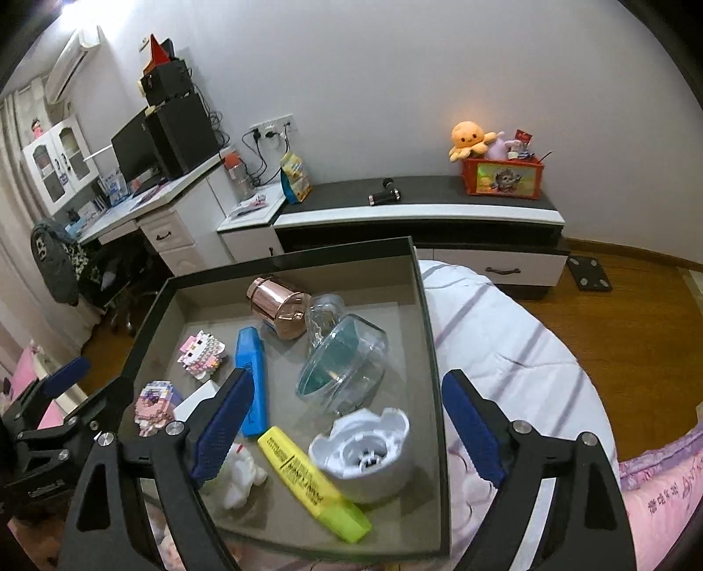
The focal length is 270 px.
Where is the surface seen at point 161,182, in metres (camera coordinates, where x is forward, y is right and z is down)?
(1.058, -0.951, -0.615)

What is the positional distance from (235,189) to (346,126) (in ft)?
2.080

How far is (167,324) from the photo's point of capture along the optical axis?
267 millimetres

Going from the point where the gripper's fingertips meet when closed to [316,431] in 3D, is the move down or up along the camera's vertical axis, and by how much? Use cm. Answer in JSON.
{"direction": "down", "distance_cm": 6.0}

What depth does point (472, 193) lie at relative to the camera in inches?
36.89

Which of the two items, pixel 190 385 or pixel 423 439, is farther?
pixel 190 385

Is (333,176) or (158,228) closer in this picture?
(158,228)

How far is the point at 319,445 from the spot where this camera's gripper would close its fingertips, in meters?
0.043

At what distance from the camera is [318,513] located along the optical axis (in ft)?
0.426

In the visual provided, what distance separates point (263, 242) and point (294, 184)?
0.959 feet

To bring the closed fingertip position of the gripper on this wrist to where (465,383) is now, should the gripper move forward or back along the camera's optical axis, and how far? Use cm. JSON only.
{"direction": "back", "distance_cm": 3.3}

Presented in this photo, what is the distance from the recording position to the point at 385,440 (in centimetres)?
12.6

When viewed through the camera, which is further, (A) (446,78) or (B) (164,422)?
(A) (446,78)

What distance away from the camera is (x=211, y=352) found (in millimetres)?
228

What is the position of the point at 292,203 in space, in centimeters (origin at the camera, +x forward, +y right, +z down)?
(117.4, -24.5, -45.2)

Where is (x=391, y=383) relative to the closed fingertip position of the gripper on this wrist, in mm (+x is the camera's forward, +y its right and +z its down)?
(71, 34, 26)

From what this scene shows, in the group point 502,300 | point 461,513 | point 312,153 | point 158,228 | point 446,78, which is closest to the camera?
point 461,513

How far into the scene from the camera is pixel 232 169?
1134 millimetres

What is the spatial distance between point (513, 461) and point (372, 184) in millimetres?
1233

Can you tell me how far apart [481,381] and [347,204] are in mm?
986

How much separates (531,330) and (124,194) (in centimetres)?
236.5

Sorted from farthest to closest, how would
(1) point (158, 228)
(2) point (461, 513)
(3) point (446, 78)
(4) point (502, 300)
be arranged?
1. (1) point (158, 228)
2. (3) point (446, 78)
3. (4) point (502, 300)
4. (2) point (461, 513)

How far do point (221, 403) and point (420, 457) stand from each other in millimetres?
137

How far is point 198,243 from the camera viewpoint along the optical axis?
40.68 inches

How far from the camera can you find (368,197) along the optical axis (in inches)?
41.70

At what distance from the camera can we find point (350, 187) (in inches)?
46.05

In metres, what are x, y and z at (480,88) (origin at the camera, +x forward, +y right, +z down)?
(0.749, 0.553, -0.872)
